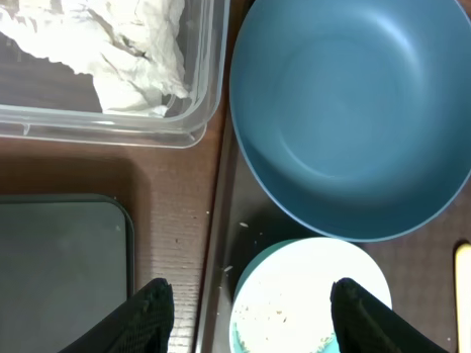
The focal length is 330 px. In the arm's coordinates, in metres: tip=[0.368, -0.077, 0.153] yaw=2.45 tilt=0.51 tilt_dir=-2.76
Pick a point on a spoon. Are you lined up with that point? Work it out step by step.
Spoon: at (466, 253)
Spot straight below the gripper: (193, 220)
Gap right in the picture ≈ 0.251 m
Gap up in the picture ≈ -0.036 m
Picture right, in the arm's axes = (cos(yaw), sin(yaw)) = (cos(2.45), sin(2.45)) = (-0.770, 0.638)
Picture up, in the arm's axes = (-sin(yaw), cos(yaw)) = (-0.638, -0.770)
Move = gap right × picture right + gap up × picture up = 0.251 × (-0.770, 0.638) + (-0.036) × (-0.638, -0.770) = (-0.170, 0.188) m
New position = tip + move = (0.368, -0.077) + (-0.170, 0.188) = (0.198, 0.111) m
Distance to move = √((-0.170)² + 0.188²) = 0.253 m
Lined up (within 0.02 m)? 0.253 ≥ 0.02, so no
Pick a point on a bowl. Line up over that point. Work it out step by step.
Bowl: at (300, 265)
Spot straight below the gripper: (193, 220)
Gap right in the picture ≈ 0.079 m
Gap up in the picture ≈ -0.034 m
Picture right, in the arm's axes = (cos(yaw), sin(yaw)) = (cos(2.45), sin(2.45)) = (-0.770, 0.638)
Picture up, in the arm's axes = (-sin(yaw), cos(yaw)) = (-0.638, -0.770)
Move = gap right × picture right + gap up × picture up = 0.079 × (-0.770, 0.638) + (-0.034) × (-0.638, -0.770) = (-0.039, 0.077) m
New position = tip + move = (0.368, -0.077) + (-0.039, 0.077) = (0.329, 0.000) m
Distance to move = √((-0.039)² + 0.077²) = 0.086 m
Lined up to begin with (within 0.02 m)? 0.086 ≥ 0.02, so no
